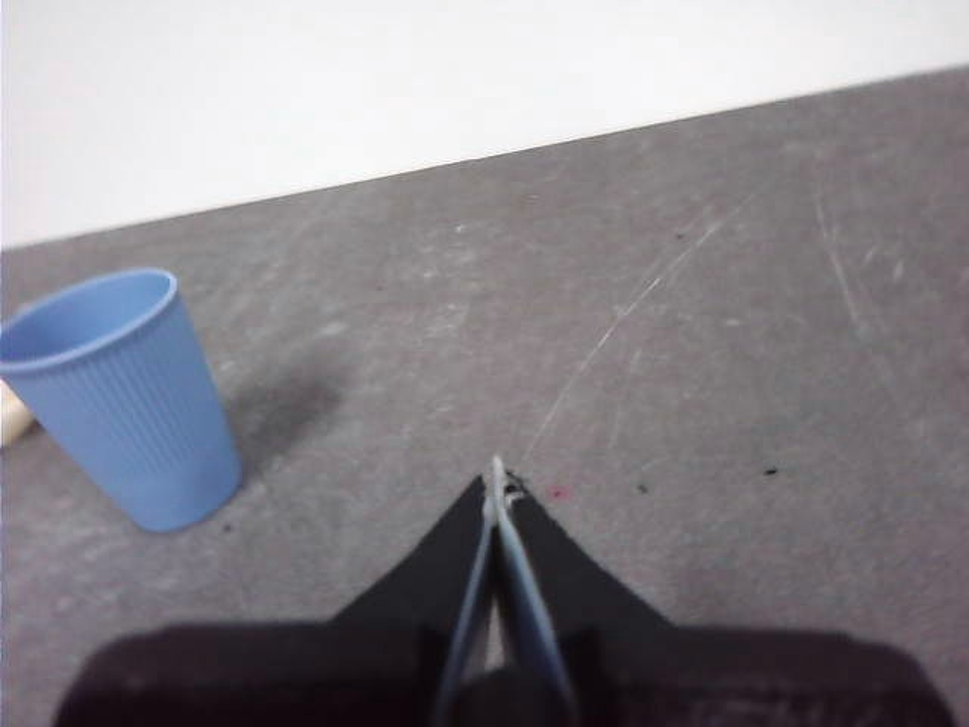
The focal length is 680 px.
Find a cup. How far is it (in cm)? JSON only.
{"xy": [124, 399], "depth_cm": 28.2}
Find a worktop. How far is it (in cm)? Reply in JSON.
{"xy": [725, 347], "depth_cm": 35.9}
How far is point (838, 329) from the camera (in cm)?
35.1
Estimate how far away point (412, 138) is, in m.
0.717
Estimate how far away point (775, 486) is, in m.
0.276
